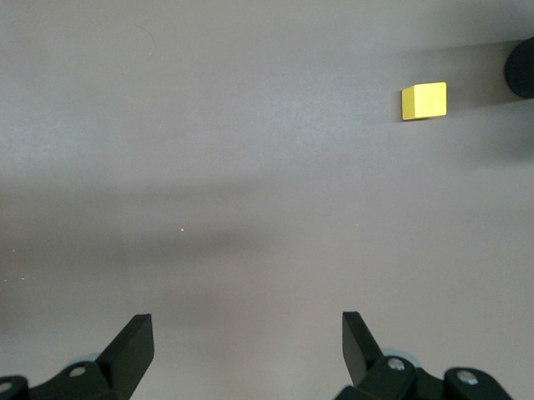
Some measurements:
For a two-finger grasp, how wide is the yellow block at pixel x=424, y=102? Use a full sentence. The width of the yellow block at pixel x=424, y=102 is 7 cm.
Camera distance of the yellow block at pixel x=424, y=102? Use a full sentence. The z-distance from the camera to the yellow block at pixel x=424, y=102 is 49 cm.
